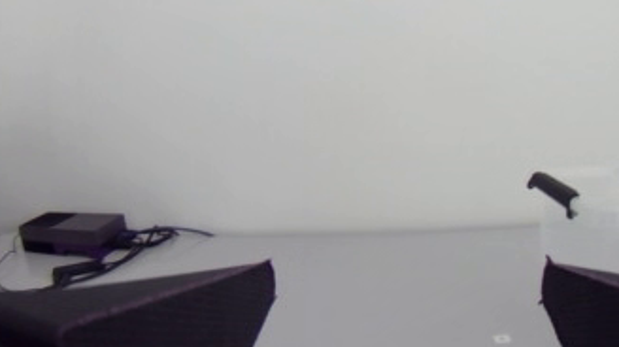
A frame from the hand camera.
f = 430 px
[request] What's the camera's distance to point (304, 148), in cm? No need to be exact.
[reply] ~80 cm
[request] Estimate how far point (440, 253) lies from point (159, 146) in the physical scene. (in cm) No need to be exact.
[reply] ~58 cm
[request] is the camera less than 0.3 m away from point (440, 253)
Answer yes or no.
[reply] no
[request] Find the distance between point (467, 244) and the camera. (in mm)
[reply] ~709 mm
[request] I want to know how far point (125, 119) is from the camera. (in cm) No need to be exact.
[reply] ~85 cm
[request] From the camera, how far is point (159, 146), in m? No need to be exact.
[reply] ~0.84 m
